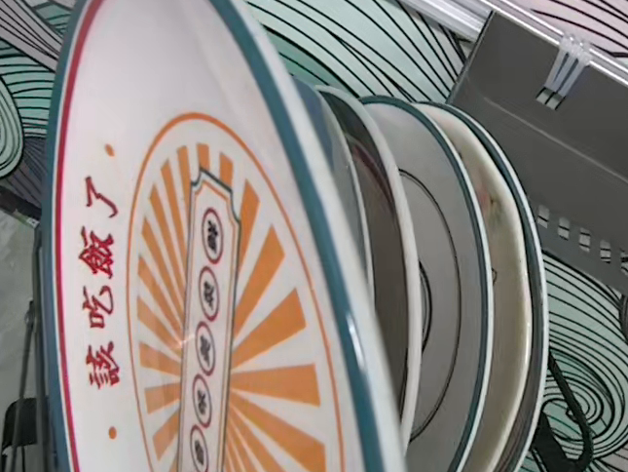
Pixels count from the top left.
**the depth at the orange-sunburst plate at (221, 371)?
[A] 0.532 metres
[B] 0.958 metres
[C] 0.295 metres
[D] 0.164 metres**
[D] 0.164 metres

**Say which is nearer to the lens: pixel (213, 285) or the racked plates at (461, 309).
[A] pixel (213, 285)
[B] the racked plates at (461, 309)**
[A] pixel (213, 285)

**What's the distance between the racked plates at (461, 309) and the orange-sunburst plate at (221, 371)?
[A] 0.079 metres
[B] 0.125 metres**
[B] 0.125 metres

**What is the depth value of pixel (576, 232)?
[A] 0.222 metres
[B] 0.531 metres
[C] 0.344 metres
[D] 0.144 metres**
[C] 0.344 metres

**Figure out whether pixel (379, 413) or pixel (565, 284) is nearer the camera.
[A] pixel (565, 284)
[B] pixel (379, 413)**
[B] pixel (379, 413)

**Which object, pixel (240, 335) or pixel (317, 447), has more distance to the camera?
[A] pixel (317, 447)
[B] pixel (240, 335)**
[B] pixel (240, 335)

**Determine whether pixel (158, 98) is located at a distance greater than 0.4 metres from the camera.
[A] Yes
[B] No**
[B] No

